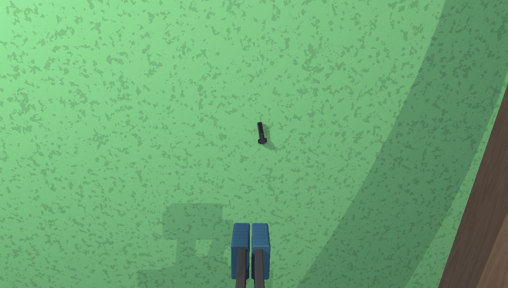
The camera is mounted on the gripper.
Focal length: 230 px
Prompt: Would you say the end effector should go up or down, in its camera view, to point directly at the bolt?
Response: up

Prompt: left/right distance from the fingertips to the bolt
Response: 1.1 centimeters right

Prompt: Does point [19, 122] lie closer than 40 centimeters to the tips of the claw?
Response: yes

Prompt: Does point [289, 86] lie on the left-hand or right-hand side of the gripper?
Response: right

